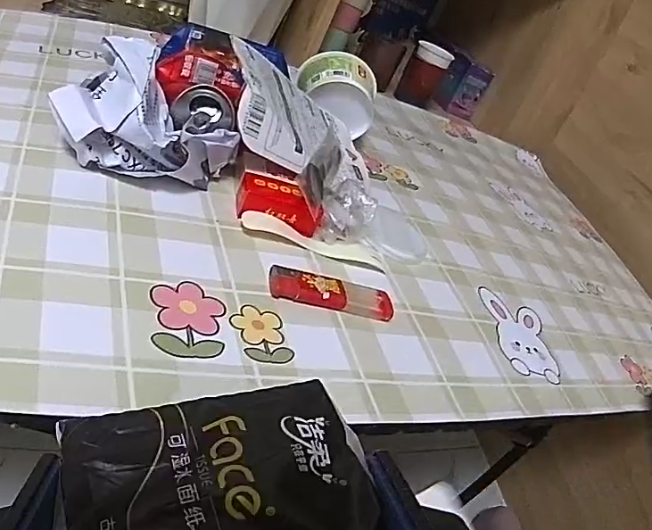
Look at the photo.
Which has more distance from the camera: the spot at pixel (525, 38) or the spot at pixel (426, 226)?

the spot at pixel (525, 38)

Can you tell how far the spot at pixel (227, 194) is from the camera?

39.3 centimeters

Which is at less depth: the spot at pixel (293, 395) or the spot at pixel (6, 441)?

the spot at pixel (293, 395)

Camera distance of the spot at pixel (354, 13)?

78.4 centimeters

